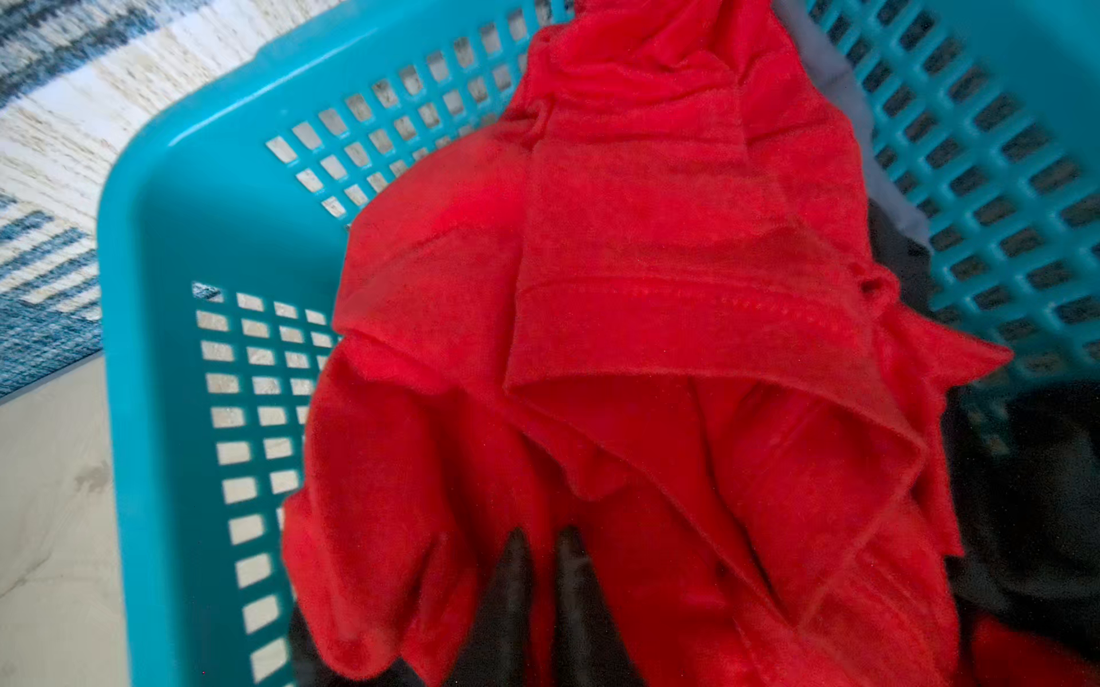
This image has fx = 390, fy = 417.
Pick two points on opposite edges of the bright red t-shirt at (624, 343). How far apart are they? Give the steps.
Actual span ≈ 18.1 cm
Edges: (338, 343), (991, 343)
Apparent span = 991 - 338 = 653 px
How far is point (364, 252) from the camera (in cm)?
11.9
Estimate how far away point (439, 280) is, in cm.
10.3
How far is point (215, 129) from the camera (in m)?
0.13
